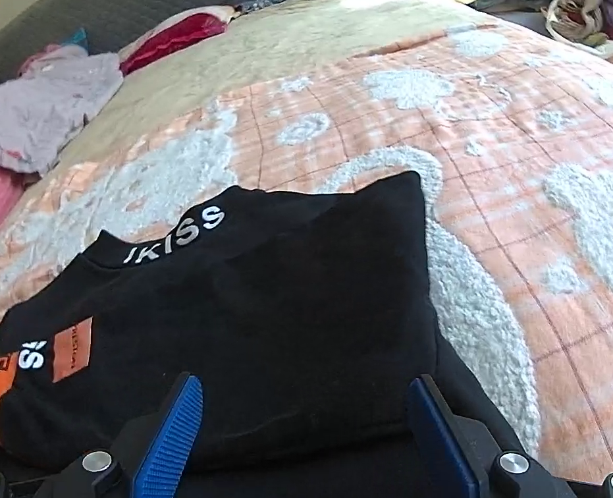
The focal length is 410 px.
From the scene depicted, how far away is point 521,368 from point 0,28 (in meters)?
2.69

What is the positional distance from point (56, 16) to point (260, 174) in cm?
206.6

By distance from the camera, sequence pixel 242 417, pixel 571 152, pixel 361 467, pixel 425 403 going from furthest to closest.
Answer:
1. pixel 571 152
2. pixel 242 417
3. pixel 361 467
4. pixel 425 403

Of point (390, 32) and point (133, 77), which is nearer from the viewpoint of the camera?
point (390, 32)

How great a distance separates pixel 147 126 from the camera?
660 mm

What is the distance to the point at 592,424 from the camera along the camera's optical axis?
0.412 ft

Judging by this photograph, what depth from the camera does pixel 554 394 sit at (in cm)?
14.2

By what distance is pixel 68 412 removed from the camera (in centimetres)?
20.7

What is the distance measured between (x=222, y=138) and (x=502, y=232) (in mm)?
351

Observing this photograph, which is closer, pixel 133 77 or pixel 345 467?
pixel 345 467

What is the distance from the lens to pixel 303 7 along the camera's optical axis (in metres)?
1.16

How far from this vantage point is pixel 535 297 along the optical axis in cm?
18.0

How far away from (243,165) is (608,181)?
0.33 meters

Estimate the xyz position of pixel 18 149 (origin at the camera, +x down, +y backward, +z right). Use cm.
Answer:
(-23.5, -71.8, -63.8)

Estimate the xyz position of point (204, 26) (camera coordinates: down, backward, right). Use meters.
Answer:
(-0.813, -1.281, -0.365)

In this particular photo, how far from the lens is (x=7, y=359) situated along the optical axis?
0.25 m

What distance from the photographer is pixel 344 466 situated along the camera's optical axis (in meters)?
0.15

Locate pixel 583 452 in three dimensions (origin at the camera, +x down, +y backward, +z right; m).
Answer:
(0.079, -0.120, 0.112)

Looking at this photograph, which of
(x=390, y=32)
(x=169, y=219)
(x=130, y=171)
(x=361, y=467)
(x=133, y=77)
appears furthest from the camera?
(x=133, y=77)

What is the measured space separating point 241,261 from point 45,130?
0.85 metres

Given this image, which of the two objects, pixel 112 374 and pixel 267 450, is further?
pixel 112 374

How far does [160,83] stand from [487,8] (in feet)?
3.83

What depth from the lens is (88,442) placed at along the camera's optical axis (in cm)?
17.9
